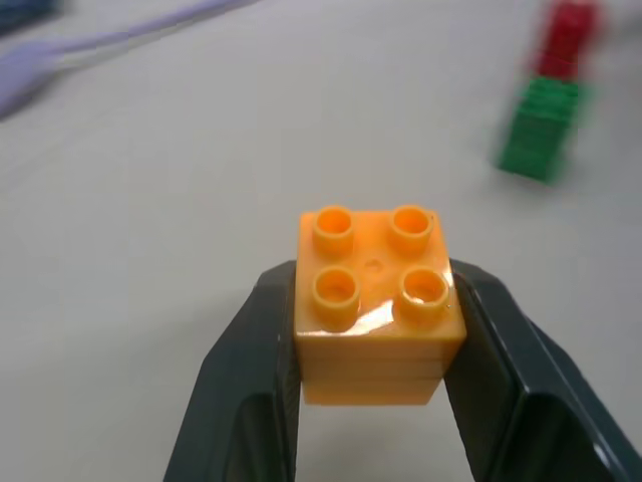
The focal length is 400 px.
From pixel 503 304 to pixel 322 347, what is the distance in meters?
0.034

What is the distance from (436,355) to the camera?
0.077m

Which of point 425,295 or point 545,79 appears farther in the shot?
point 545,79

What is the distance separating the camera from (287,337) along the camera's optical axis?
0.069m

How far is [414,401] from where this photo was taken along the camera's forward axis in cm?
9.1

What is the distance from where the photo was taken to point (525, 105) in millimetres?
193

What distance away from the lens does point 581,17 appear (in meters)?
0.224

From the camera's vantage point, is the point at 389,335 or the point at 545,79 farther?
the point at 545,79

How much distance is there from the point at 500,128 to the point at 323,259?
19.4cm

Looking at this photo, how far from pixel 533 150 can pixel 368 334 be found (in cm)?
17.2

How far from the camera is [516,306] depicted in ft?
0.234

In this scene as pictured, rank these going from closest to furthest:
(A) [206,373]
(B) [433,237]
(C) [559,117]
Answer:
(A) [206,373], (B) [433,237], (C) [559,117]

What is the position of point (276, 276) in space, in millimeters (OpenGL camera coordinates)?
(-10, -7, -86)

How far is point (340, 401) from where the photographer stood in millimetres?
91

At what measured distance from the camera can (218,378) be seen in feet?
0.201

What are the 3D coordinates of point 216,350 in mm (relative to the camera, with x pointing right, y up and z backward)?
(-17, -18, -65)

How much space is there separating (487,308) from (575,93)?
0.174 m

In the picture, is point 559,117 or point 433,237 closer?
point 433,237

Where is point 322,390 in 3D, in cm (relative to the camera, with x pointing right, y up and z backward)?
(0.0, -3.3, -8.9)

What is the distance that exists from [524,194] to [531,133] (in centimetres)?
3.0

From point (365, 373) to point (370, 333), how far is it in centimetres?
1.5

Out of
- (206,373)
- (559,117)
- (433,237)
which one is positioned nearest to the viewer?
(206,373)

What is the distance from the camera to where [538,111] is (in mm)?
189
